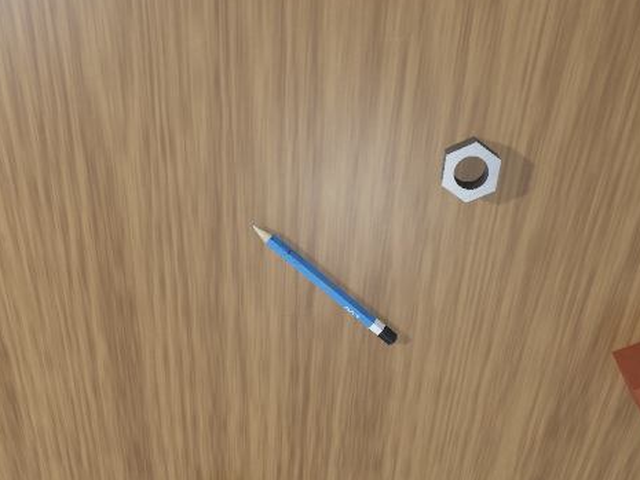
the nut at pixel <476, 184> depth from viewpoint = 263 mm
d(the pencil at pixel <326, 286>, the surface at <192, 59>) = 134 mm
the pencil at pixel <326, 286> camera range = 298 mm
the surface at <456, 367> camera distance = 314 mm
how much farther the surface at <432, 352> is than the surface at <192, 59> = 42 mm
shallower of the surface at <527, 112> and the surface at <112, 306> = The surface at <527, 112>
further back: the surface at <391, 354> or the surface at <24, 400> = The surface at <24, 400>
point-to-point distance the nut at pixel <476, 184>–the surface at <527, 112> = 41 mm
